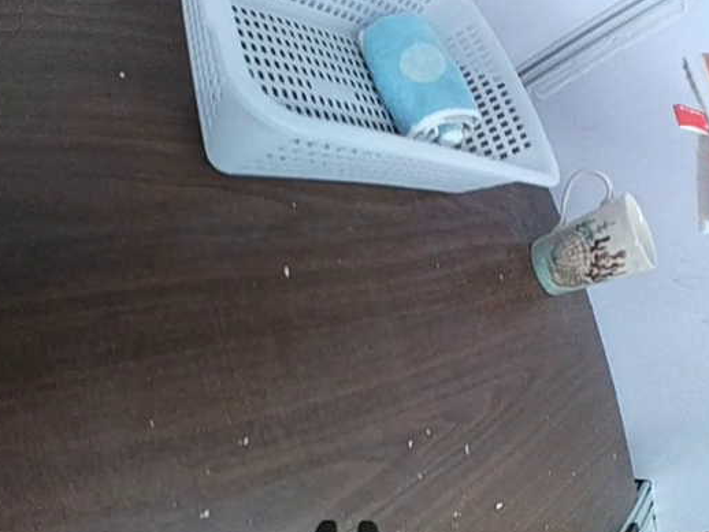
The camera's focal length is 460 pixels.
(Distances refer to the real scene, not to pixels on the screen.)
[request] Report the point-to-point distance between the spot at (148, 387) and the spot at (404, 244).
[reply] Close to 24.1 cm.
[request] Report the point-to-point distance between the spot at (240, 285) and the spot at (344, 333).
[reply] Close to 8.1 cm.
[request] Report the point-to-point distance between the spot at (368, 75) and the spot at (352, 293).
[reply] Close to 24.1 cm.
